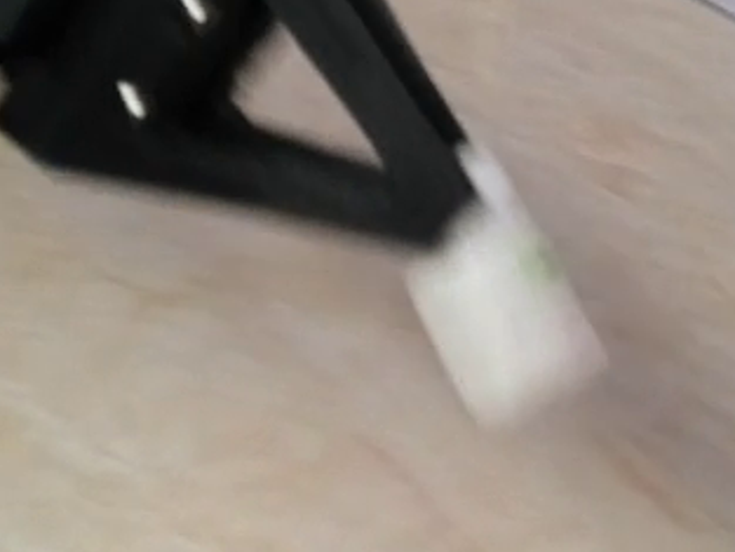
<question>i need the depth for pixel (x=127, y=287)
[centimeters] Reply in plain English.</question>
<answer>Pixel (x=127, y=287) lies at roughly 57.3 centimeters from the camera.</answer>
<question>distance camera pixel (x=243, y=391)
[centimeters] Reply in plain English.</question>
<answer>Pixel (x=243, y=391) has a depth from the camera of 52.0 centimeters.</answer>
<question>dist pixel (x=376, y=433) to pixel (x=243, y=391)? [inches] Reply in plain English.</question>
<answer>Pixel (x=376, y=433) and pixel (x=243, y=391) sit about 2.5 inches from each other.</answer>
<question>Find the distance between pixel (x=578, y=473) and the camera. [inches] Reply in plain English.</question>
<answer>From the lens, pixel (x=578, y=473) is about 18.9 inches away.</answer>
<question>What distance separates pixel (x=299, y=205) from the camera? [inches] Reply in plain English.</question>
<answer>Measured from the camera, pixel (x=299, y=205) is 9.0 inches away.</answer>
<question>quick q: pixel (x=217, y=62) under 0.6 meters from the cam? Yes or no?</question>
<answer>yes</answer>
